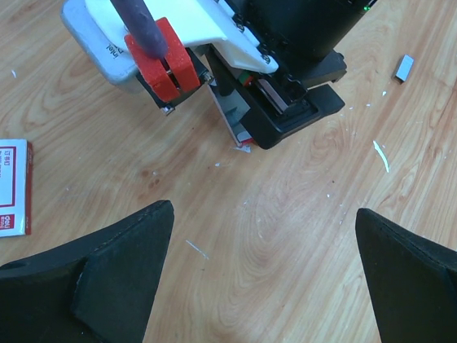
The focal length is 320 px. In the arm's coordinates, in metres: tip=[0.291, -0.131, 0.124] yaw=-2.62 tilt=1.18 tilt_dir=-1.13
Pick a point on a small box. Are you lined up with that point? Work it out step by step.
Small box: at (15, 152)
Where the gripper would land if lowered vertically: (233, 236)
Error right in the image ≈ -0.160 m
Error up in the image ≈ 0.047 m
Image right, in the arm's axes = (cos(yaw), sin(yaw)) = (cos(-2.62), sin(-2.62)) = (-0.867, -0.498)
Image up, in the arm's axes = (-sin(yaw), cos(yaw)) = (0.498, -0.867)
Move = error right × image right + error up × image up = -0.160 × (-0.867, -0.498) + 0.047 × (0.498, -0.867) = (0.162, 0.039) m
Target = tip + move = (0.291, -0.131) + (0.162, 0.039) = (0.453, -0.092) m
Length of the move = √(0.162² + 0.039²) = 0.167 m
Lined up (within 0.02 m)? 0.167 ≥ 0.02, so no
